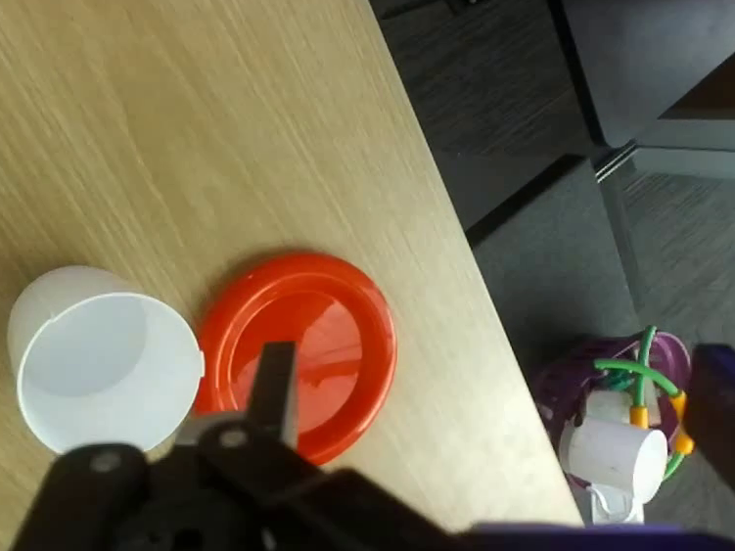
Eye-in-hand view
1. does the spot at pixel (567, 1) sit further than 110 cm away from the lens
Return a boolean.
false
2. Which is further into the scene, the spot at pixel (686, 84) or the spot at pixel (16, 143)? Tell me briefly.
Farther: the spot at pixel (686, 84)
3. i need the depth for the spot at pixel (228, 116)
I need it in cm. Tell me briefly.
Estimated at 38.2 cm.
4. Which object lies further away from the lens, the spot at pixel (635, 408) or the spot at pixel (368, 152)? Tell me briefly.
The spot at pixel (635, 408) is deeper.
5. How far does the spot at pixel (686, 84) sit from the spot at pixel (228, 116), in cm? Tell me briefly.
It's about 44.7 cm.
